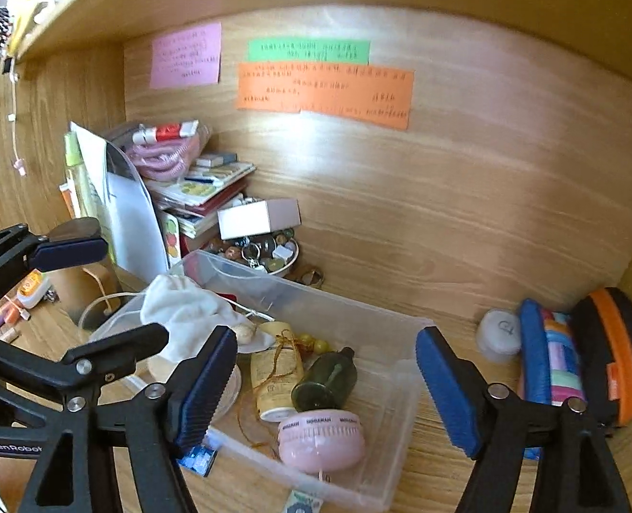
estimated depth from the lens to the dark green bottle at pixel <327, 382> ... 20 centimeters.
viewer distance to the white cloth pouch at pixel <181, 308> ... 22 centimeters.
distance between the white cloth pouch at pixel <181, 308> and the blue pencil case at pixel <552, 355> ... 34 centimeters.
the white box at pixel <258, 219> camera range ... 31 centimeters.
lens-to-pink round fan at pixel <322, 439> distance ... 16 centimeters.
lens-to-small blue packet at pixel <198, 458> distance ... 19 centimeters.
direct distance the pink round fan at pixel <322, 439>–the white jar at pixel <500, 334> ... 24 centimeters.
